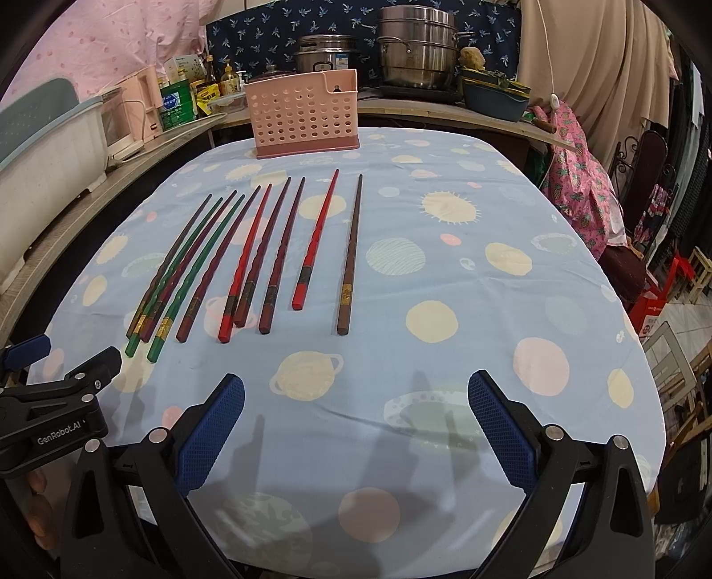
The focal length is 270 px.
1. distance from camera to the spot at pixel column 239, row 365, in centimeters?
Around 16.5cm.
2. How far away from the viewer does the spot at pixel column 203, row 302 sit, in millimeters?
Close to 203mm.
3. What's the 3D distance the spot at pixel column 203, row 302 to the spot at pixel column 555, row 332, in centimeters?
Just about 28.0cm.
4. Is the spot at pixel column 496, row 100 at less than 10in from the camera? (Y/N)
N.
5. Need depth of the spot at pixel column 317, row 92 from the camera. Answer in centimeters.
Close to 34.6cm.
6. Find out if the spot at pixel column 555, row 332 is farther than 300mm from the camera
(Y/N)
N.
